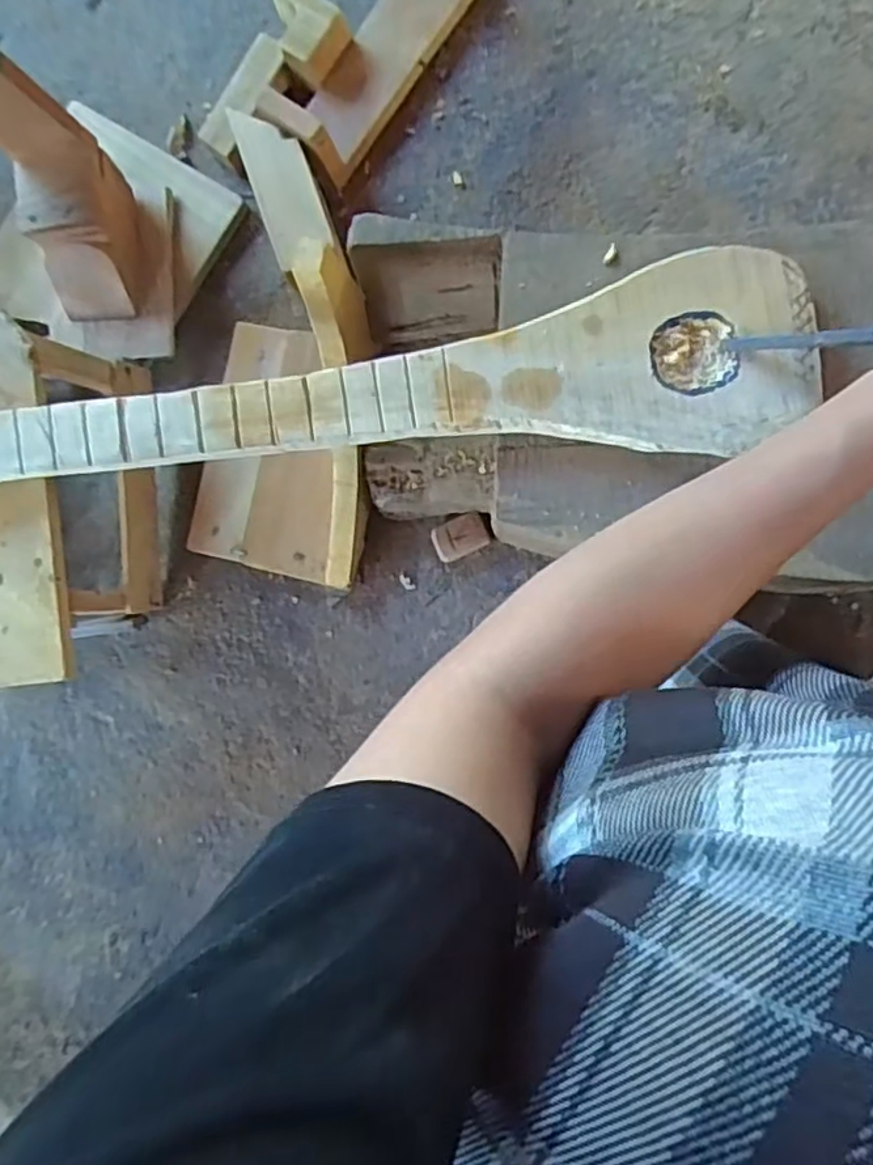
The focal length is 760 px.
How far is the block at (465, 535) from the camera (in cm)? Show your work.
Opposite edges: (433, 547), (489, 523)
True span ~ 5.0 cm
Apparent span = sqrt((489 - 433)**2 + (547 - 523)**2) = 61 px
Distance from the camera = focal length * true span / apparent span = 760 * 5.0 / 61 = 62.3 cm
